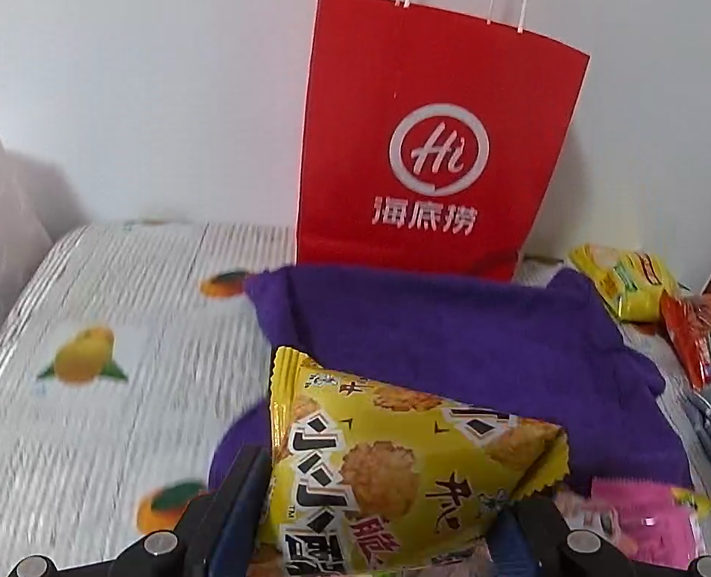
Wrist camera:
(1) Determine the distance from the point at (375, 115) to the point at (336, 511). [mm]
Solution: 322 millimetres
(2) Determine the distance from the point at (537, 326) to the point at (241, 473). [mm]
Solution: 403 millimetres
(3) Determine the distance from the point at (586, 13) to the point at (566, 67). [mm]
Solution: 158 millimetres
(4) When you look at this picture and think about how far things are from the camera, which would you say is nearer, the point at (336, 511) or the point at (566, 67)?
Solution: The point at (336, 511)
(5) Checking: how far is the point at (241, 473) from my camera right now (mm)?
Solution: 91 millimetres
